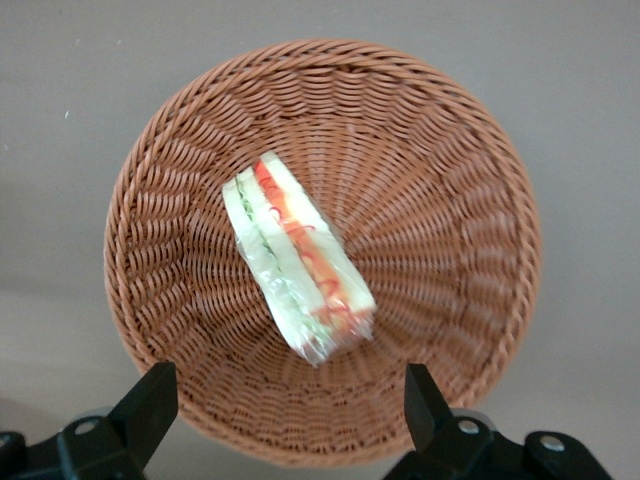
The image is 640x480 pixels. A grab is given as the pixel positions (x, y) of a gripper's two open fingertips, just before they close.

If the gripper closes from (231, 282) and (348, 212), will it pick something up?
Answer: Yes

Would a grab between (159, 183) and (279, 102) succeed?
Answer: No

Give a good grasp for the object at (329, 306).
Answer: [[241, 287], [347, 217]]

